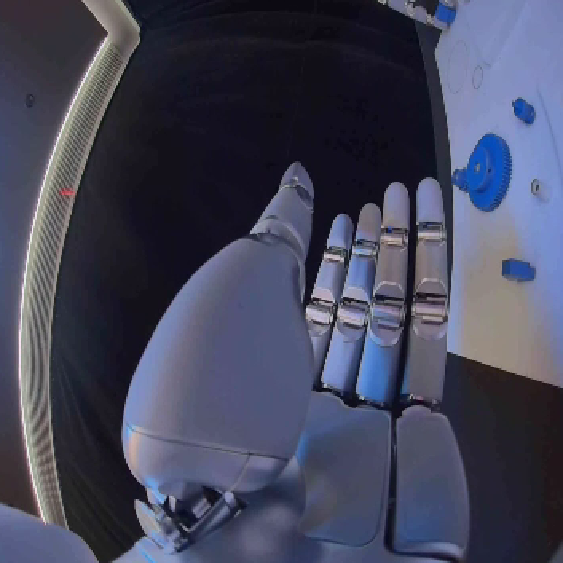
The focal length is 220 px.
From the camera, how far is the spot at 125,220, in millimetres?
roughly 651 millimetres
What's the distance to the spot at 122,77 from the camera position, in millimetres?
roughly 764 millimetres
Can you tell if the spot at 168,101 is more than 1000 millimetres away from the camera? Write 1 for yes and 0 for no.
0
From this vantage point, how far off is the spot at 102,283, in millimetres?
roughly 664 millimetres
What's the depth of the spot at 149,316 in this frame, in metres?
roughly 0.604 metres
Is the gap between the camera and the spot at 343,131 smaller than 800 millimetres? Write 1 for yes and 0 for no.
1
